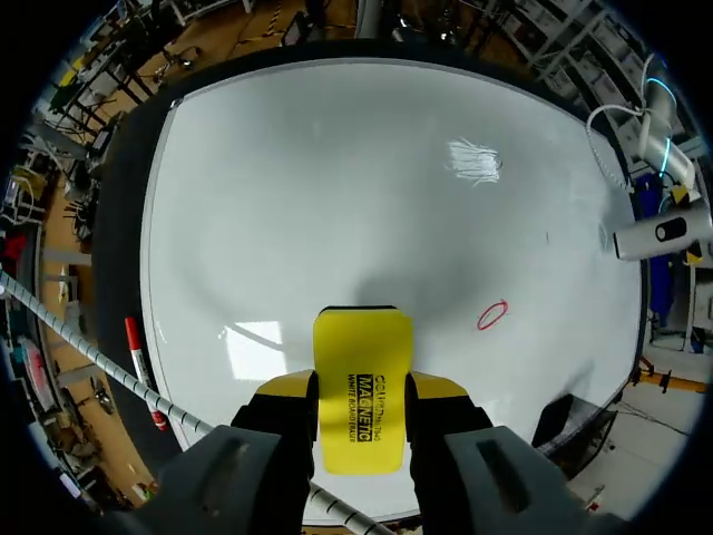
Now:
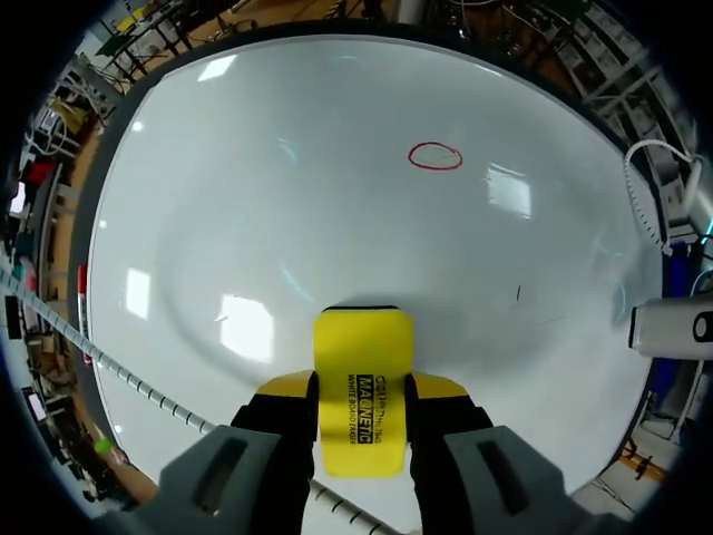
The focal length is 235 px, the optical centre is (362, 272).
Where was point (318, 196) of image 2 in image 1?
[434, 196]
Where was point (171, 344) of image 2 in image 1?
hidden
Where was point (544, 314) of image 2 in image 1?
[562, 248]
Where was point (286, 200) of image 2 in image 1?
[414, 201]
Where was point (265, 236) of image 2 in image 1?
[408, 229]
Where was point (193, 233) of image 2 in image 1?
[333, 238]
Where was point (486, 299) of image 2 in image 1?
[533, 244]
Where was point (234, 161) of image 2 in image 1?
[353, 173]
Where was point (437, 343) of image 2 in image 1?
[518, 276]
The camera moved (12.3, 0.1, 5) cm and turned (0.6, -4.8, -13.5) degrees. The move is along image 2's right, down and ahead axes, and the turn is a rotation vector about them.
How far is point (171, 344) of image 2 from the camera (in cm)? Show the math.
Match in image 1: hidden, so can't triangulate
Estimated depth ≈ 13.4 cm
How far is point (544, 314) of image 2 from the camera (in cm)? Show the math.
Match in image 1: (562, 248)
Lens distortion: too large to triangulate
Estimated depth ≈ 13.7 cm
